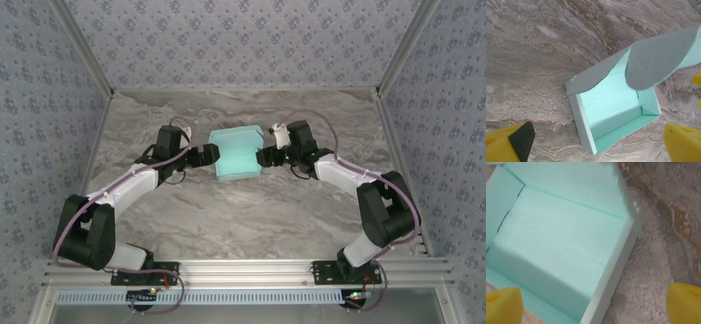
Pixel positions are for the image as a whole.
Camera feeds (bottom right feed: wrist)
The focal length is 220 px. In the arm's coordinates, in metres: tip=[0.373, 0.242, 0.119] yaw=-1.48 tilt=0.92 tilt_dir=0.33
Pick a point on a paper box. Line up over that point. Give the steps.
Paper box: at (562, 251)
Going straight down, the gripper lands at: (631, 305)
Error right in the image ≈ -0.061 m
Error up in the image ≈ 0.050 m
Image right, in the arm's axes = (cos(yaw), sin(yaw)) = (cos(-1.48), sin(-1.48)) = (0.091, -0.996)
Image up, in the arm's axes = (-sin(yaw), cos(yaw)) = (0.996, 0.091)
Move = error right × image right + error up × image up = -0.061 × (0.091, -0.996) + 0.050 × (0.996, 0.091) = (0.044, 0.065) m
New position = tip + move = (0.373, 0.242) + (0.044, 0.065) = (0.417, 0.307) m
Distance to move = √(0.044² + 0.065²) = 0.078 m
Lined up before moving (within 0.02 m)? 0.078 ≥ 0.02, so no
